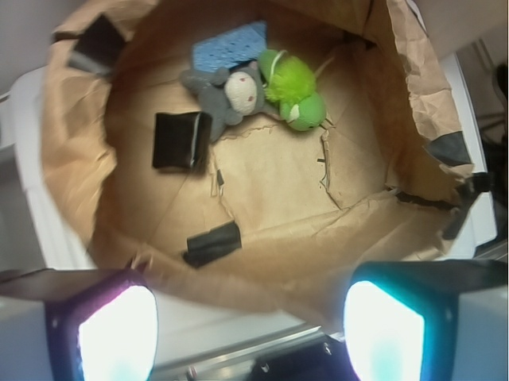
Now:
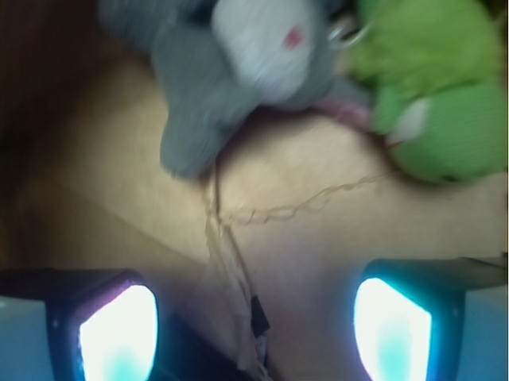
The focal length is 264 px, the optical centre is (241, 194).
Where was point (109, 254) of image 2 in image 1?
[126, 172]
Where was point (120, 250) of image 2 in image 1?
[131, 170]
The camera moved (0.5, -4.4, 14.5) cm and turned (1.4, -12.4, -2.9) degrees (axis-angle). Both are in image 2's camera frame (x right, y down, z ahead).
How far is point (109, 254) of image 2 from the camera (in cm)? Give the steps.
Match in image 1: (126, 172)
Lens distortion: small
Without the rotation = (126, 172) rotated by (-1.4, 12.4, 2.9) degrees = (190, 176)
Shift in x = 190 − 109 = 81 px
Pixels from centre = 190 − 241 = -51 px
Depth = (focal length × move right − pixels from centre × move ahead) / shift = (264 × 0.5 − (-51) × 14.5) / 81 = (132 − (-739.5)) / 81 = 871.5 / 81 = 10.8 cm
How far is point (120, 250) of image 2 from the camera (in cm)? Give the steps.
Match in image 1: (131, 170)
Lens distortion: small
Without the rotation = (131, 170) rotated by (-1.4, 12.4, 2.9) degrees = (195, 174)
Shift in y = 174 − 250 = -76 px
Pixels from centre = 174 − 194 = -20 px
Depth = (focal length × move down − pixels from centre × move ahead) / shift = (264 × (-4.4) − (-20) × 14.5) / (-76) = (-1161.6 − (-290)) / (-76) = -871.6 / (-76) = 11.5 cm
